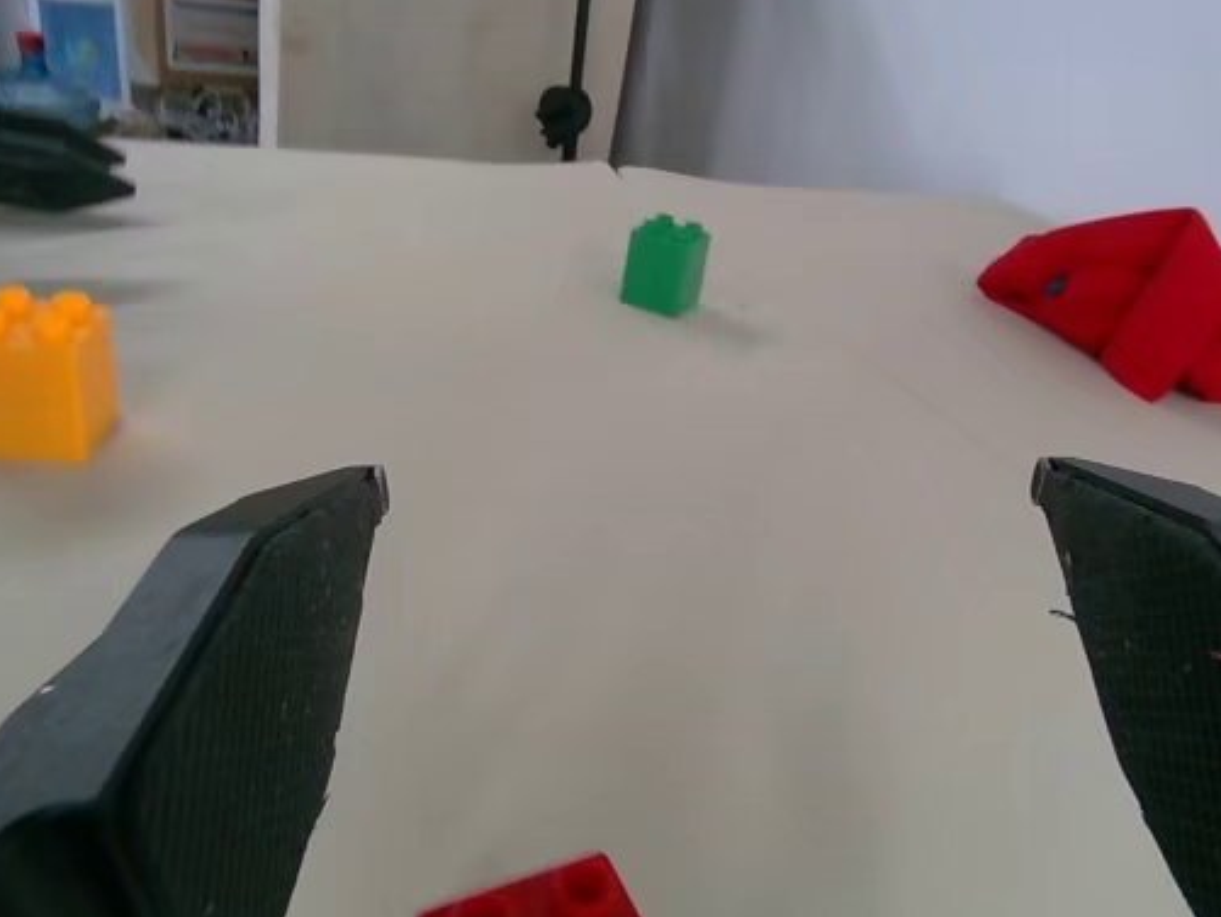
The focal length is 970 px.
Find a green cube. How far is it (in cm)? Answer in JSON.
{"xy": [667, 256], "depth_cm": 46.8}
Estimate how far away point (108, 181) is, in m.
0.42
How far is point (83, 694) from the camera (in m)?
0.06
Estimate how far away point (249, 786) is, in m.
0.07
